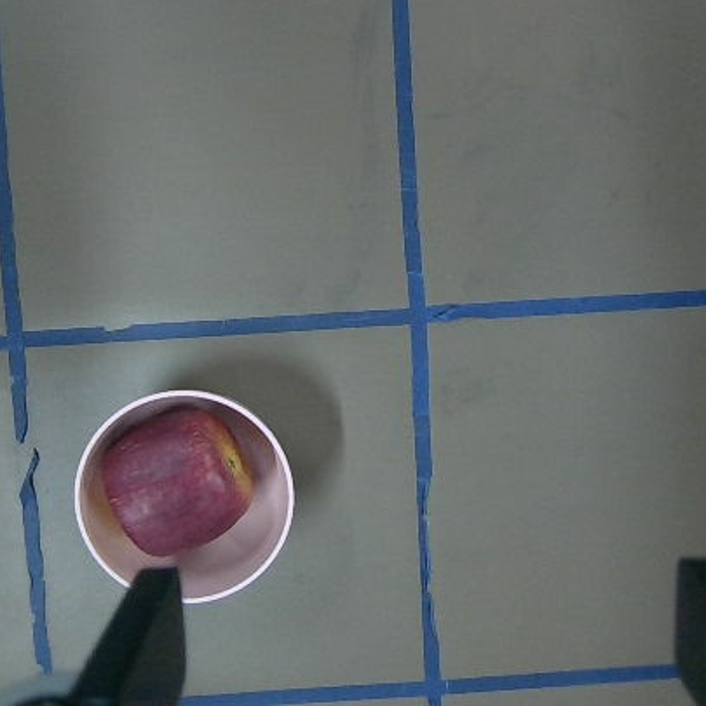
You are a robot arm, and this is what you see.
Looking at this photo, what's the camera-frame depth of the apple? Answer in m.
0.434

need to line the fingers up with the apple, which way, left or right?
left

